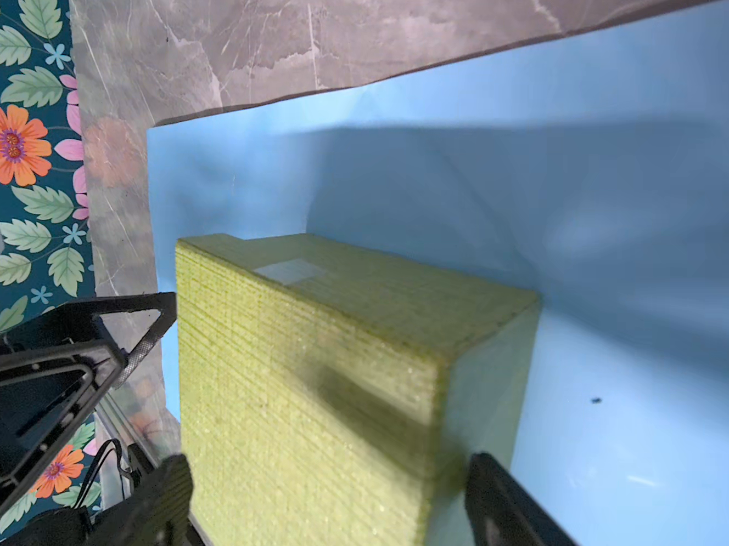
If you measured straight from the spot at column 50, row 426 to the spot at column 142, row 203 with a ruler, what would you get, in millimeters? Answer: Roughly 264 millimeters
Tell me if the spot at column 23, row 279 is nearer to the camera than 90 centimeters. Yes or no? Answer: Yes
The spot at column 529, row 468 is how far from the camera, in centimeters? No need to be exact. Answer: Roughly 15 centimeters
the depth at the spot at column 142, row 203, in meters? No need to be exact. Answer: Roughly 0.36 meters
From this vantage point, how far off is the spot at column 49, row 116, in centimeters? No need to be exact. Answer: Roughly 50 centimeters
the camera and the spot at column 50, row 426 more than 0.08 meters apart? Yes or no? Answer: Yes
